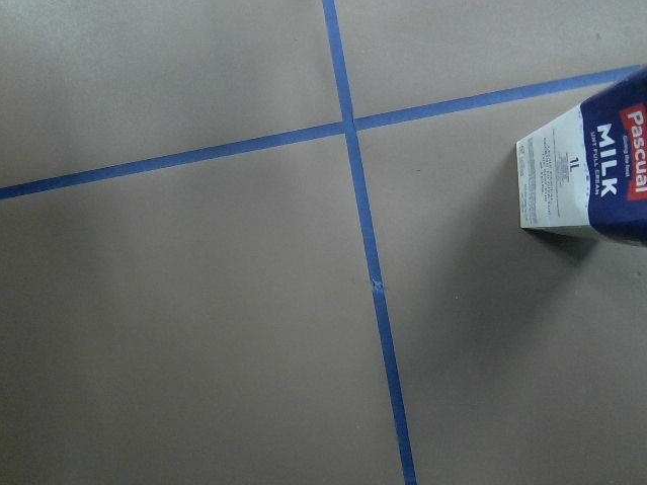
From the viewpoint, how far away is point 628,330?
1.223 ft

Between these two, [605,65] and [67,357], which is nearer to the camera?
[605,65]

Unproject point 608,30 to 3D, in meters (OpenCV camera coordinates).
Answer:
(0.223, -0.166, 0.368)

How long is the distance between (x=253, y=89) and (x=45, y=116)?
18.5 centimetres

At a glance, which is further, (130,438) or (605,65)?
(130,438)

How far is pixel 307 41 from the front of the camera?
15.24 inches

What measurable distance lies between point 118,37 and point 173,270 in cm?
20.3

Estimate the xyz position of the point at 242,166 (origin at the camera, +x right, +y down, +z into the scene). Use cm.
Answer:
(-6.8, -6.4, 39.4)

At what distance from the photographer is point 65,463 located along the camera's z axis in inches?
16.32

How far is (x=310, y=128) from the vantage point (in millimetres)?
389

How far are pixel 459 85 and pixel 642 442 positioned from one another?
323 mm

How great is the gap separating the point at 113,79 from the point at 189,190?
0.379ft

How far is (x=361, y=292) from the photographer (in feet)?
1.28

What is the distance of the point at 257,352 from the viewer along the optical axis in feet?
1.30

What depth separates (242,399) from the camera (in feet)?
1.31

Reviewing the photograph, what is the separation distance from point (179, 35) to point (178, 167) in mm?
110

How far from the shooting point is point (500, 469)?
15.12 inches

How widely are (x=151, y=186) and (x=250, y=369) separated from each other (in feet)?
0.58

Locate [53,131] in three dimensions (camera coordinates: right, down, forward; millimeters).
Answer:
(-234, -96, 407)

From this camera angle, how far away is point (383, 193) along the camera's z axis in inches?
15.18

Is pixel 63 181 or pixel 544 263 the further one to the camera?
pixel 63 181
